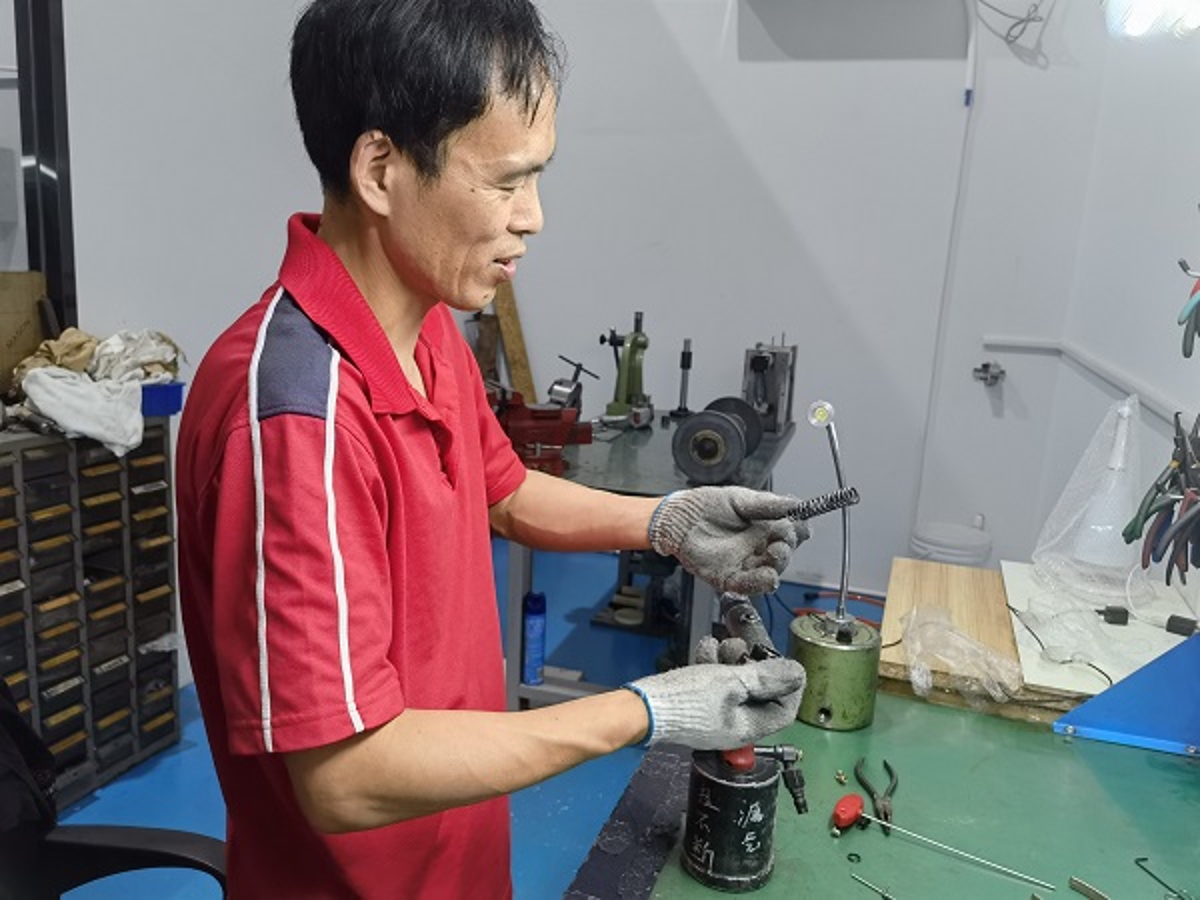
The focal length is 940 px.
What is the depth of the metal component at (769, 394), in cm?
333.7
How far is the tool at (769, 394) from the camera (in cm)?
333.7
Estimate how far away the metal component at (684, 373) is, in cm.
348.2
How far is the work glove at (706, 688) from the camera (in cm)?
90.0
